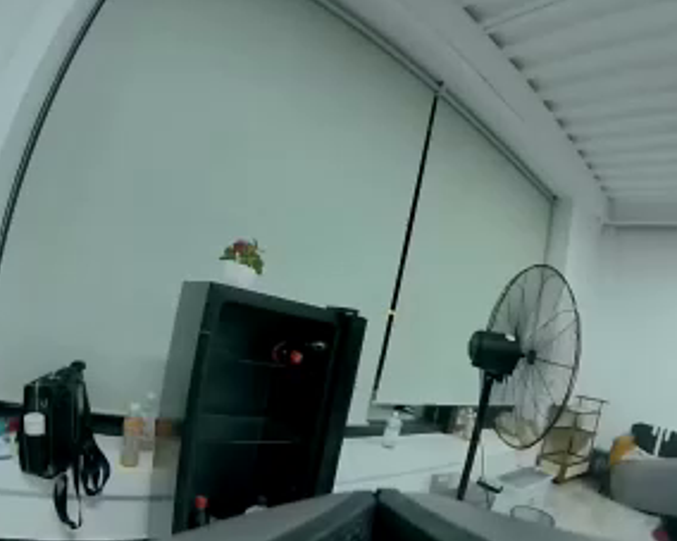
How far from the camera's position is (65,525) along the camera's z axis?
2.785ft

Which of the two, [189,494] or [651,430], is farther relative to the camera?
[651,430]

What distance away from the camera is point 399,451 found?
1894 mm

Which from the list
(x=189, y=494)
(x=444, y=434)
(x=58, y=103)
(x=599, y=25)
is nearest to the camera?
(x=189, y=494)

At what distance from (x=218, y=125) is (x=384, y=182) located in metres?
0.894

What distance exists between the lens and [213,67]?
4.644 feet

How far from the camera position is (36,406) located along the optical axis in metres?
0.854

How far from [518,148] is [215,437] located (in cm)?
283.3

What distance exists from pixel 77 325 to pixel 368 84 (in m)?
1.761

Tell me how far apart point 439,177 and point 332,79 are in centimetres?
86.9

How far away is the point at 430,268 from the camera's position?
6.914 feet

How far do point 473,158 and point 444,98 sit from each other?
1.476ft

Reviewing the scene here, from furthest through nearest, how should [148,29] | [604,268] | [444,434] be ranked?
1. [604,268]
2. [444,434]
3. [148,29]

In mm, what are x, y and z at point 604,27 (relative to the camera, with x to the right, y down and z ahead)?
(1481, -1468, 1595)

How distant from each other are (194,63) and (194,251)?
783 millimetres

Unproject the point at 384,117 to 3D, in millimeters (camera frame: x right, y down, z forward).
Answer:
(245, -845, 1923)

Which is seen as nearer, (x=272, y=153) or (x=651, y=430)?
(x=272, y=153)

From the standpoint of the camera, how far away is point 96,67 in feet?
3.837

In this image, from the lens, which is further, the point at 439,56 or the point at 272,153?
the point at 439,56

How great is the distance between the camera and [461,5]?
186.0 centimetres

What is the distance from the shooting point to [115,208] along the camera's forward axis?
1.221m

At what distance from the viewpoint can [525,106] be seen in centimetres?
233.5

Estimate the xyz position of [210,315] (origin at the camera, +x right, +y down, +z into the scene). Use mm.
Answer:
(-279, 95, 761)
